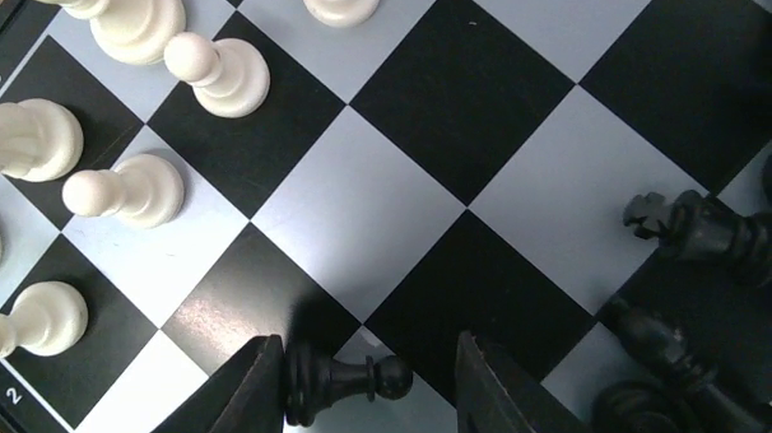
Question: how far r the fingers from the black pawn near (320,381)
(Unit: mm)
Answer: About 10 mm

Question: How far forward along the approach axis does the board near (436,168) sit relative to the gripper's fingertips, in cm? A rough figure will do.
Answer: About 2 cm

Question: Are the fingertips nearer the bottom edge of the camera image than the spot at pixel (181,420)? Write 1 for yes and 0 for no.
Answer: 0

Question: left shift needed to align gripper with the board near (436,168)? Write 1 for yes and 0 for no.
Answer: 0

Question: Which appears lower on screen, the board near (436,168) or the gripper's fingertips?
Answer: The gripper's fingertips

